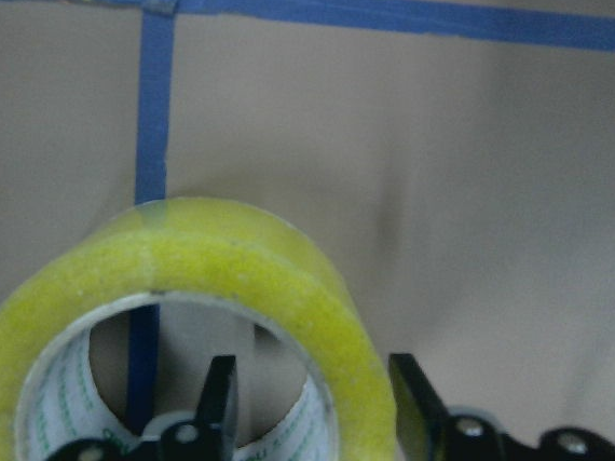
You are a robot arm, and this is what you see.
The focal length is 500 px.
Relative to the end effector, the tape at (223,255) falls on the left.
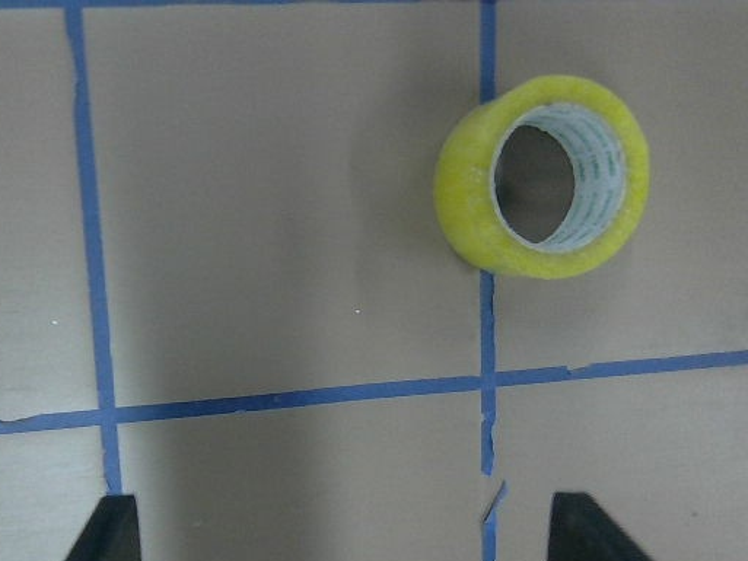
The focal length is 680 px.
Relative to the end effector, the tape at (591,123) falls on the right.
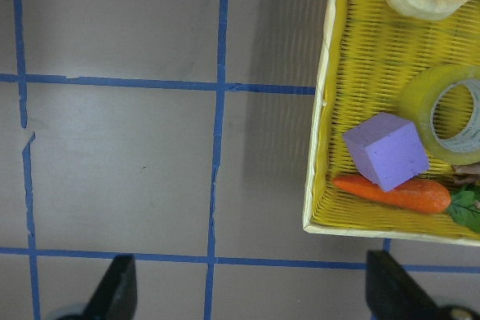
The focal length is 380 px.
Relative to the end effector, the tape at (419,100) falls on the right.
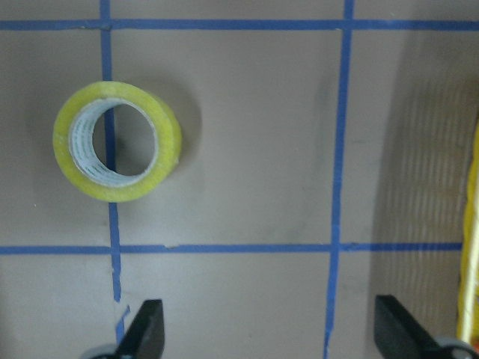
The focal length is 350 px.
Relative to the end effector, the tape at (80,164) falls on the left.
